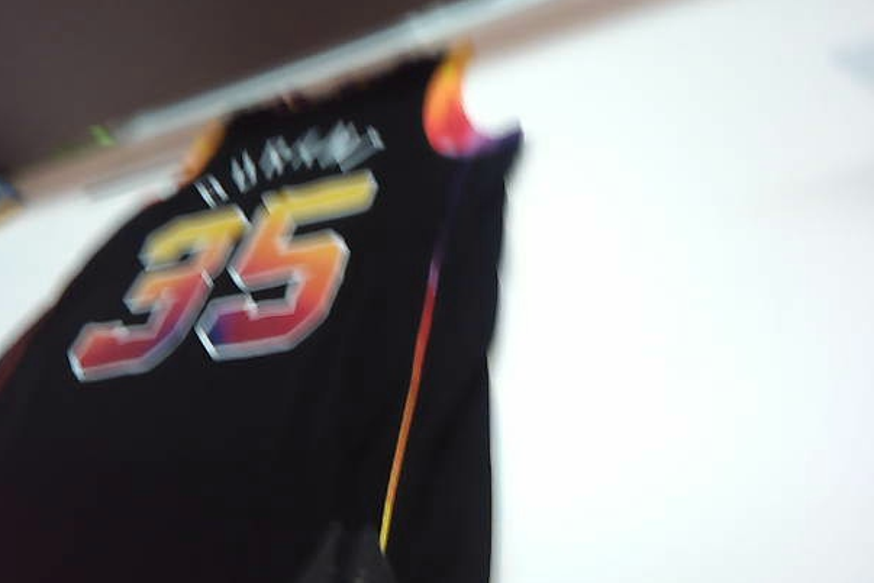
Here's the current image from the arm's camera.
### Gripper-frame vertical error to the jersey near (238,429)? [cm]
You'd move 17.3 centimeters down.

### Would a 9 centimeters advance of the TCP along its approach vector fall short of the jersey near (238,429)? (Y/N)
Y

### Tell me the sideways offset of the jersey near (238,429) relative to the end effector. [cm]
Probably 9.5 centimeters left.

